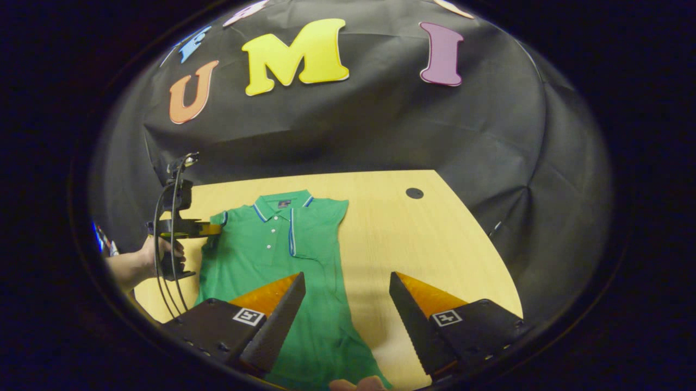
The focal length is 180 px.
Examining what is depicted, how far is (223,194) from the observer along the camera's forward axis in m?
0.509

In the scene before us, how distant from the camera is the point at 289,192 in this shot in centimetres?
49.6

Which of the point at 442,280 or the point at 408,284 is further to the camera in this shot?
the point at 442,280

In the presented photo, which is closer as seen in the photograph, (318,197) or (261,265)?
(261,265)

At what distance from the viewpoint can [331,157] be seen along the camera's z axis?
0.578m

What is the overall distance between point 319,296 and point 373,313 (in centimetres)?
9.4

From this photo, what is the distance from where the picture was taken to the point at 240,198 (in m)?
0.484

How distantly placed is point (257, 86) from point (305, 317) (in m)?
0.680

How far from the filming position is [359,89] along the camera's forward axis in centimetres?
40.8

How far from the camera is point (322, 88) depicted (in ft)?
1.334

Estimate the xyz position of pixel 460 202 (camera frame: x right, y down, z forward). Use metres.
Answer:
(0.334, 0.006, 0.445)

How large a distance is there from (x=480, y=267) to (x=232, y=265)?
507 millimetres

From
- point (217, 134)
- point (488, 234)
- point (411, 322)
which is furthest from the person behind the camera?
point (488, 234)

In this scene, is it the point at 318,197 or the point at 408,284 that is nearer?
the point at 408,284

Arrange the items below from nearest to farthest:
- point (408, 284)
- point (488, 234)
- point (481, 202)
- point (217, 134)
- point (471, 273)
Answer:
point (408, 284) → point (471, 273) → point (217, 134) → point (481, 202) → point (488, 234)

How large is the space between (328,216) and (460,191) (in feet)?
1.685

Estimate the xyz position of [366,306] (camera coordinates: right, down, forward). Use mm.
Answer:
(28, 193, 232)

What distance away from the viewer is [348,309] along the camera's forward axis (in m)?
0.227

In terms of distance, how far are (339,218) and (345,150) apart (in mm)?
285

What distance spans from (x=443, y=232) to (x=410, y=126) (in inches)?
15.06

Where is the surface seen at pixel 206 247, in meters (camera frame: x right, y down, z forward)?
(-0.349, 0.132, 0.305)

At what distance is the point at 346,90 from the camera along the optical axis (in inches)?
16.26

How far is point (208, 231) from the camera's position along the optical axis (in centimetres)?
27.7
